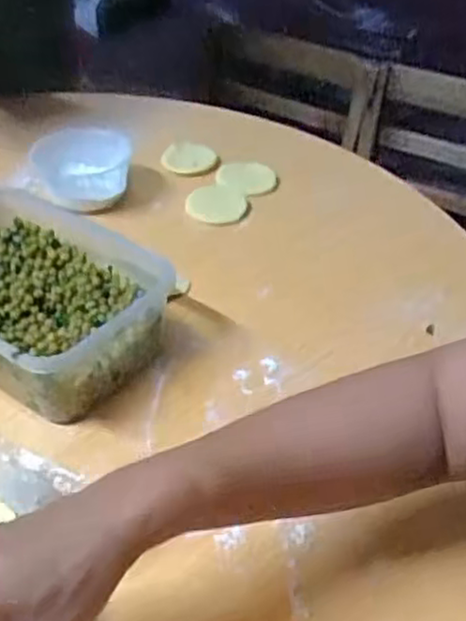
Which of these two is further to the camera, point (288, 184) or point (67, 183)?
point (288, 184)

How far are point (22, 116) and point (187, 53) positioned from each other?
0.860ft

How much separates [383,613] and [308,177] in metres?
0.57

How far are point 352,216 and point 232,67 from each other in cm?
41.1

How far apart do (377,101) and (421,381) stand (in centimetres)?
81.6

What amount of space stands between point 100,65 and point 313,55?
1.149 ft

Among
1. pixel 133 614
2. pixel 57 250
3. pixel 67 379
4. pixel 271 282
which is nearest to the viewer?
pixel 133 614

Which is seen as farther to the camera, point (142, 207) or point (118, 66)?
point (118, 66)

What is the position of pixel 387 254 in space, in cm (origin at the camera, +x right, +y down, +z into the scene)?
(16.7, -6.0, 76.4)

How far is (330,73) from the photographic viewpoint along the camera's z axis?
1.19m

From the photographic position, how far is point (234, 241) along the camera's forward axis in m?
0.78

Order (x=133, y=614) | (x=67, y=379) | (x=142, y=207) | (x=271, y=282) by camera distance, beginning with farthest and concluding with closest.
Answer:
(x=142, y=207) > (x=271, y=282) > (x=67, y=379) > (x=133, y=614)

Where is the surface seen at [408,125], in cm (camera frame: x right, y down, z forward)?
(28.3, -29.7, 115.4)

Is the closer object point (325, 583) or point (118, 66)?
point (325, 583)

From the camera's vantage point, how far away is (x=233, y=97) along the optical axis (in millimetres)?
1200

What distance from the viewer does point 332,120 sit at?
1.23 m

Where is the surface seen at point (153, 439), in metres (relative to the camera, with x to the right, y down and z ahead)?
(-0.063, 0.103, 0.552)

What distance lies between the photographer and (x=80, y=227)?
0.67m

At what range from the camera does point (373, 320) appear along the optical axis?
676 mm

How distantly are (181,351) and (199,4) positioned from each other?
513 mm

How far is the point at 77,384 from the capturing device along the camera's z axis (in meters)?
0.55

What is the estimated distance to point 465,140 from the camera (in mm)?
1167

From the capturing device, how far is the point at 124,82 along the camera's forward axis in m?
1.05
